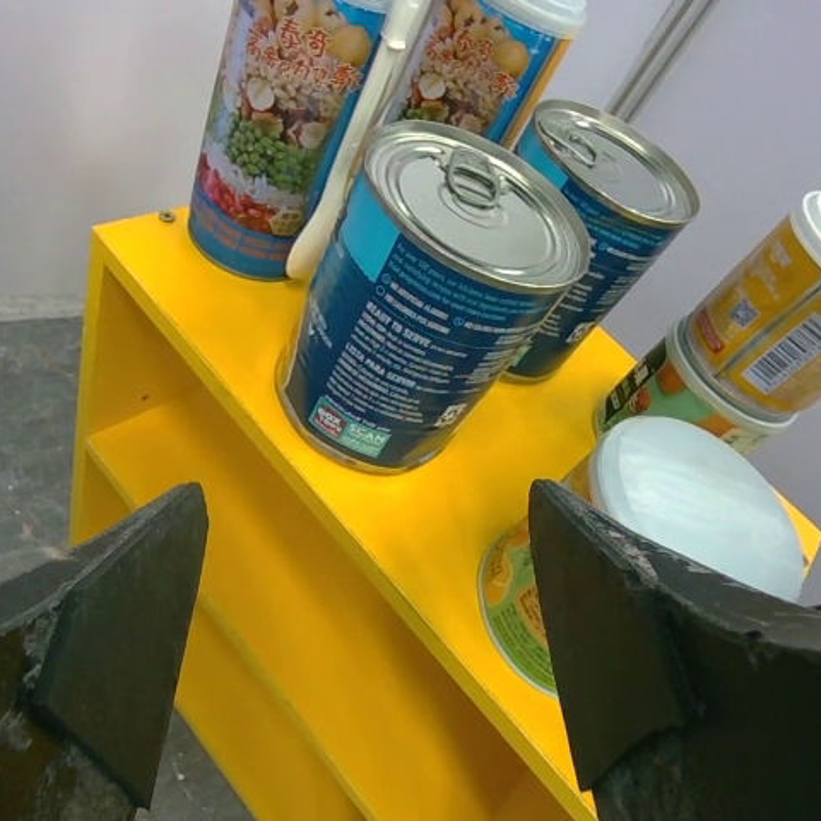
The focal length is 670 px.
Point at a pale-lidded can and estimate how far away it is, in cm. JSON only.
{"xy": [457, 247], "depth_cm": 21.0}
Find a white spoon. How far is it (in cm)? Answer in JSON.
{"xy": [389, 69], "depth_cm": 25.2}
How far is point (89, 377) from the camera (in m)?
0.377
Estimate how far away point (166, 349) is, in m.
0.398
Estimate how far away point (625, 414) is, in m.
0.330
